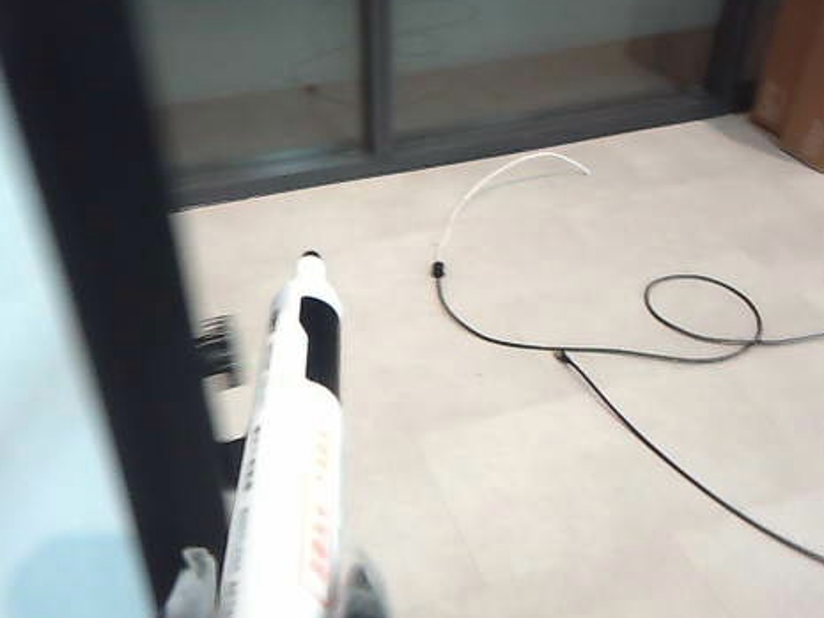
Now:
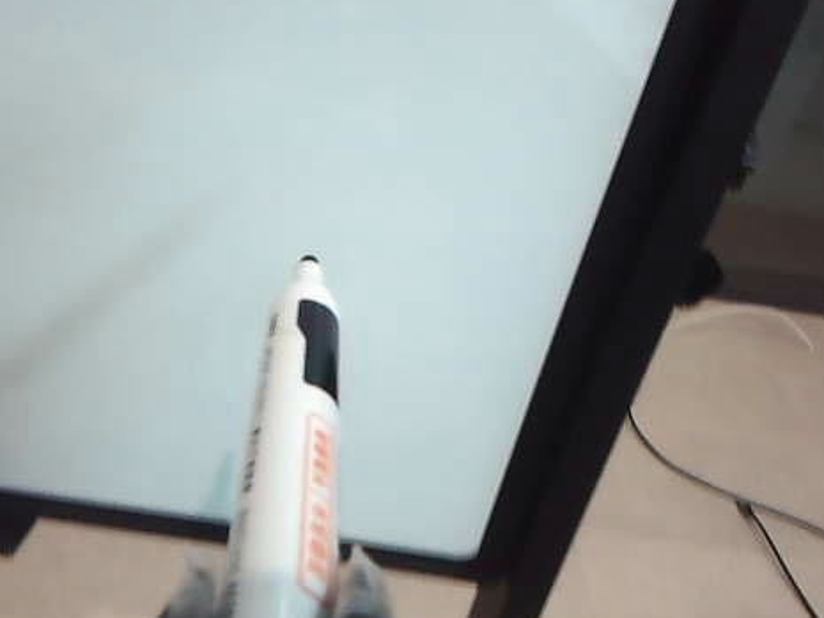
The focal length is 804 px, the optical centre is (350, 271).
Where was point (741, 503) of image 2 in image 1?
[557, 353]
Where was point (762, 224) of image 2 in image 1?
[518, 72]
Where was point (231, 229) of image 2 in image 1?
out of view
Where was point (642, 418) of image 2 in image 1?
[454, 304]
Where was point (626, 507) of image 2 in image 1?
[459, 395]
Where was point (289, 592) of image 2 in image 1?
moved
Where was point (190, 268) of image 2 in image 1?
out of view
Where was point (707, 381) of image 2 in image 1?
[507, 241]
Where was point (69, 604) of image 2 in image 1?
out of view
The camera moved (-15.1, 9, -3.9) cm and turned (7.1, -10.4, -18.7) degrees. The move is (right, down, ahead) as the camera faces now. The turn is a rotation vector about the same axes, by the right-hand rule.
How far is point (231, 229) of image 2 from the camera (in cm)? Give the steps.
Same point in image 1: out of view, so can't triangulate
Estimated depth ~ 32.8 cm
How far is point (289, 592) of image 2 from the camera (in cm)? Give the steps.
Same point in image 1: it moved, so can't triangulate
Estimated depth ~ 9.4 cm
